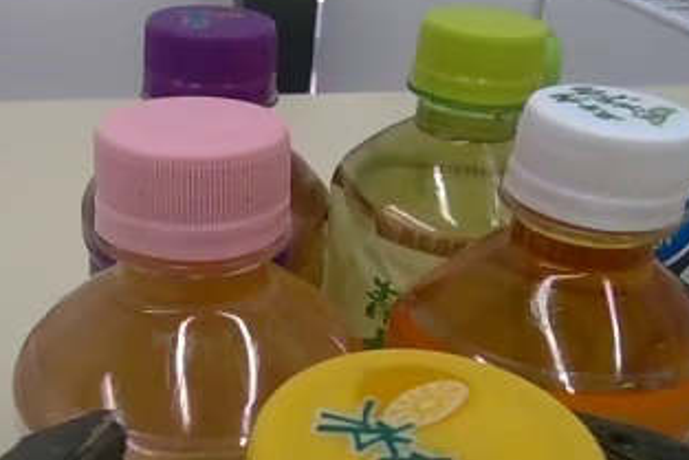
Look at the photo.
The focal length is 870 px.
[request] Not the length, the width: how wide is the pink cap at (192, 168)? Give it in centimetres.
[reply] roughly 2.9 cm
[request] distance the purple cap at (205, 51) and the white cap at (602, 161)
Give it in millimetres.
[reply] roughly 86 mm
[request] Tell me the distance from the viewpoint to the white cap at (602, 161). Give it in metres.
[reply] roughly 0.134 m
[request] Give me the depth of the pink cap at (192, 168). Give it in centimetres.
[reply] roughly 12.1 cm
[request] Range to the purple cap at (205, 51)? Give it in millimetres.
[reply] roughly 180 mm
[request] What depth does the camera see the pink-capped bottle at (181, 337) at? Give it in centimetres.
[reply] roughly 13.6 cm
